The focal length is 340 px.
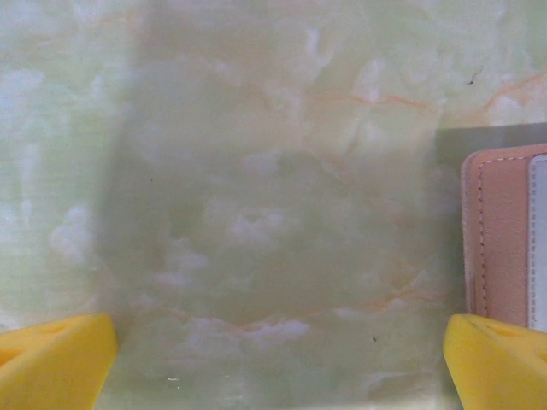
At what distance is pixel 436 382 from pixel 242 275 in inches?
2.67

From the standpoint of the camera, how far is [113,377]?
9.5 centimetres

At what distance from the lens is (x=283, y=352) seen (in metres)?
0.098

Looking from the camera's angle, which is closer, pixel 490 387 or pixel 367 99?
pixel 490 387

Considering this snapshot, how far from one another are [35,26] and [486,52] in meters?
0.125

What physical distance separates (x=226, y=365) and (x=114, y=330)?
0.033 m

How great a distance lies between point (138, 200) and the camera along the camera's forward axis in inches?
3.64

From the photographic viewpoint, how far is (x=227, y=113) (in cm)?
9.2

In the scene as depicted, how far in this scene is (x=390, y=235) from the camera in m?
0.097

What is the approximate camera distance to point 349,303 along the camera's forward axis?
3.86 inches

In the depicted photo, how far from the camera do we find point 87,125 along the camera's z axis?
9.0 cm

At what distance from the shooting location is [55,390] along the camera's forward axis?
7.0 cm

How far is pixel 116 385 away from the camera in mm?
95

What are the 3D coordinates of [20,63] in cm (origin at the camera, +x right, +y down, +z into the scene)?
(-6.7, -3.7, 8.8)

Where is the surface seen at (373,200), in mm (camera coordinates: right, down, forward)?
(29, -1, 96)

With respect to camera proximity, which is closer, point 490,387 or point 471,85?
point 490,387

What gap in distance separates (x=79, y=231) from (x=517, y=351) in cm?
10.8

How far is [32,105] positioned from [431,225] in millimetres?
116

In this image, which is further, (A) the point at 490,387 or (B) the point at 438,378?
(B) the point at 438,378

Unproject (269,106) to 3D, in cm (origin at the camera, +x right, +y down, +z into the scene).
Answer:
(-0.1, -2.7, 9.3)

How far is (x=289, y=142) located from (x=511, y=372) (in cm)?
7.2
